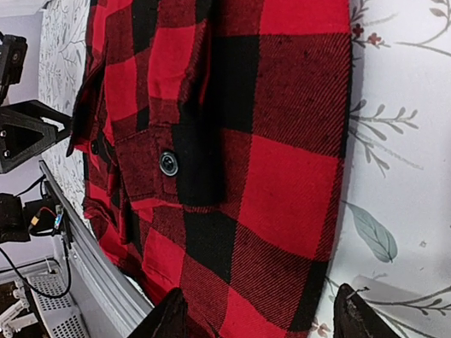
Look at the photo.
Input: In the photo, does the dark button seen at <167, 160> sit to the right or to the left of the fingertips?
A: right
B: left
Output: B
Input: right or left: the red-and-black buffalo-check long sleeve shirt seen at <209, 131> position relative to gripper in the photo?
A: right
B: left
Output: B
